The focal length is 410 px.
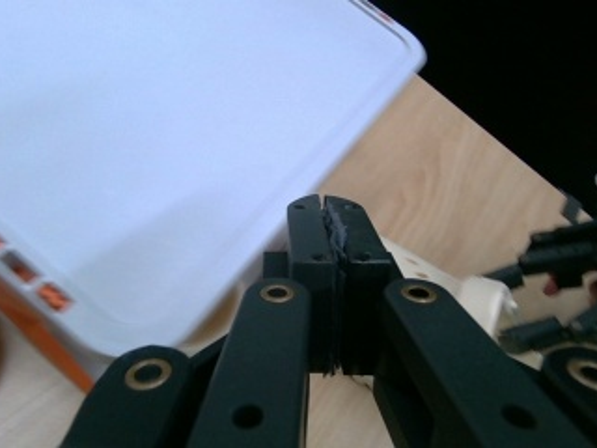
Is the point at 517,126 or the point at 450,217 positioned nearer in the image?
the point at 450,217

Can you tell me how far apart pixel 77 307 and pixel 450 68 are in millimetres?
820

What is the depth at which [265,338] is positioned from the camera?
0.06 m

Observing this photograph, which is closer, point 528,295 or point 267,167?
point 267,167

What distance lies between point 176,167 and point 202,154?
1.2 centimetres

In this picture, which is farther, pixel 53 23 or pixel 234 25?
pixel 234 25

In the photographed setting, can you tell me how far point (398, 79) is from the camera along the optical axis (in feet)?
0.73

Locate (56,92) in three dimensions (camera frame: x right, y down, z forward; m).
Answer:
(-0.089, -0.049, 0.145)

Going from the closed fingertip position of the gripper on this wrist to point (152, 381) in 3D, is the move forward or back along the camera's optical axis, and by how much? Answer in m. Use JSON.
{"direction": "back", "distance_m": 0.058}

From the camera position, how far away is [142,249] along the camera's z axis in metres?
0.13

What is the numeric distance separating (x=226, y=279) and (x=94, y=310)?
0.133 ft

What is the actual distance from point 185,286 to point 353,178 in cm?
31.1

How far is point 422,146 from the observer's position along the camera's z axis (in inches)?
18.92

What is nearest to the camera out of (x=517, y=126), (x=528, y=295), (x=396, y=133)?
(x=528, y=295)

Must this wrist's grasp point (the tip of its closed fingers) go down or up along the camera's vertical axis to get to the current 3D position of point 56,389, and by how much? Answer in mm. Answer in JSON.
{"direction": "down", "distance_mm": 94}

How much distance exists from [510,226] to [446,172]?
0.09 metres

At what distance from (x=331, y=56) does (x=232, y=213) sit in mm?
115

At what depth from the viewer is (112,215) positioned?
0.13 metres

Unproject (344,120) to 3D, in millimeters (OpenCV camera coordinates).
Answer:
(21, -49, 192)

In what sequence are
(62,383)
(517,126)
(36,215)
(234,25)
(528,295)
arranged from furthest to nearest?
(517,126) → (528,295) → (62,383) → (234,25) → (36,215)

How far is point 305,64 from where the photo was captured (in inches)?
7.99

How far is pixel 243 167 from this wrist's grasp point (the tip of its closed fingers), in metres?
0.06

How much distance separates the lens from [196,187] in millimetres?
147

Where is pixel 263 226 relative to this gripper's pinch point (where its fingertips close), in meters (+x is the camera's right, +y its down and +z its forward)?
(-0.018, -0.007, 0.034)

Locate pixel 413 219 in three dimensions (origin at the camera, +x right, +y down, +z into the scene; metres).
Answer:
(0.116, -0.005, 0.417)

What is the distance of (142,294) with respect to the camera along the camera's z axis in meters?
0.12

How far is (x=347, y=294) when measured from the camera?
0.260ft
